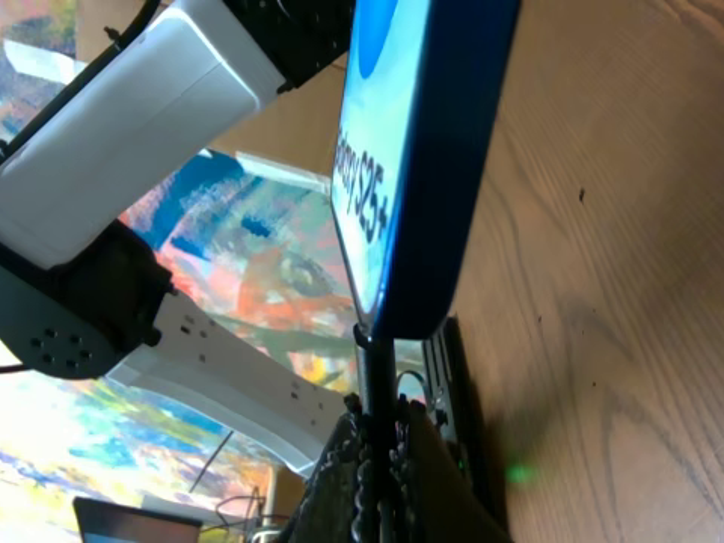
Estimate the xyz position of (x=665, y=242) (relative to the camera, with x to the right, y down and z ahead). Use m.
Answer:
(0.215, -0.021, 0.341)

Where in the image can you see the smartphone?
(412, 151)

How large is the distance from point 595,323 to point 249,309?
917 millimetres

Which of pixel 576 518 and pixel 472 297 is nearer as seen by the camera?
pixel 576 518

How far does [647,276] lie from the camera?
35.0 cm

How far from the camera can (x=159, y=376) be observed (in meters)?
0.33

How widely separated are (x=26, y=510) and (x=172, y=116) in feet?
7.81

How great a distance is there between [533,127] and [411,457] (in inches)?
22.20

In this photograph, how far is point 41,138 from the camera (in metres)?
0.24

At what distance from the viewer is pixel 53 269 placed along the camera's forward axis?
27.8 centimetres

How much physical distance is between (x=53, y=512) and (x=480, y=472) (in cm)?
216.8

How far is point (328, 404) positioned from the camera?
1.404 ft

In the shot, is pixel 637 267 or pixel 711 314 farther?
pixel 637 267

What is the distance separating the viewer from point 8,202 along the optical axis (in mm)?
252

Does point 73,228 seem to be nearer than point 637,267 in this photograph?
Yes

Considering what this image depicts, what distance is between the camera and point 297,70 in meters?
0.23

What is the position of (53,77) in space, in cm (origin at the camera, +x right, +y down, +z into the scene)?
(-51.8, -32.5, 82.0)

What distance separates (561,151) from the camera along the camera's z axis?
49.5 centimetres
